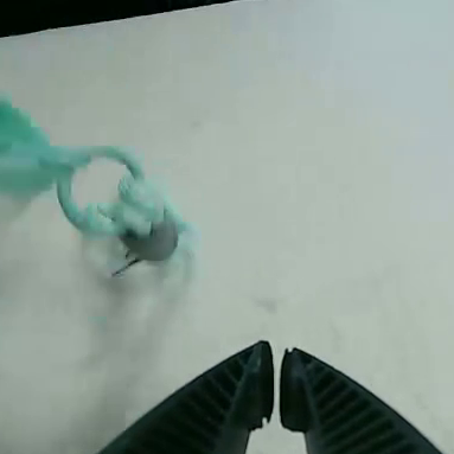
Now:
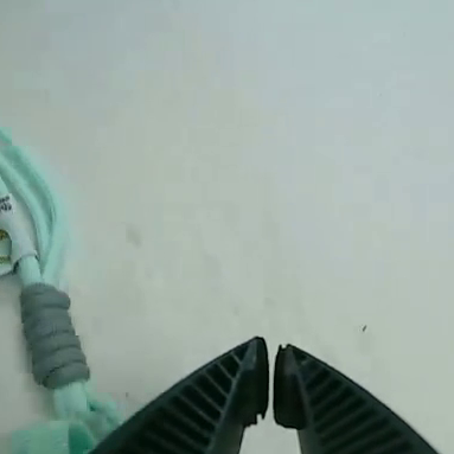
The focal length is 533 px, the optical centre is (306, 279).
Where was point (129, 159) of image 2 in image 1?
[260, 215]
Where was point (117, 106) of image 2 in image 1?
[252, 165]
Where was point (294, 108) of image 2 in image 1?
[413, 181]
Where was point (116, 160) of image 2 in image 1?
[248, 215]
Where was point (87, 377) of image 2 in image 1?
hidden
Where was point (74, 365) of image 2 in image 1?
hidden
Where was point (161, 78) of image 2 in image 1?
[292, 144]
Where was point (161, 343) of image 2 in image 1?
hidden
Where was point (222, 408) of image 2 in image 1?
on the gripper
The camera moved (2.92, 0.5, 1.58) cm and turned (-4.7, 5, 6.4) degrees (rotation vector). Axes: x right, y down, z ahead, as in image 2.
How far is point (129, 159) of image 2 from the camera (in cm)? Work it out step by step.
Match in image 1: (260, 215)
Lens distortion: small
Corrected for the turn = (260, 215) rotated by (4.7, -5, -6.4) degrees = (202, 177)
Shift in x = 202 - 129 = 73 px
Pixels from centre = 202 - 306 = -104 px
Depth = (focal length * move right - pixels from centre * move ahead) / shift = (533 * 2.92 - (-104) * 1.58) / 73 = (1556.36 - (-164.32)) / 73 = 1720.68 / 73 = 23.6 cm
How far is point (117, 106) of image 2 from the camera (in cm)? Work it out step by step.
Match in image 1: (252, 165)
Lens distortion: small
Corrected for the turn = (252, 165) rotated by (4.7, -5, -6.4) degrees = (188, 126)
Shift in x = 188 - 117 = 71 px
Pixels from centre = 188 - 306 = -118 px
Depth = (focal length * move right - pixels from centre * move ahead) / shift = (533 * 2.92 - (-118) * 1.58) / 71 = (1556.36 - (-186.44)) / 71 = 1742.8 / 71 = 24.5 cm
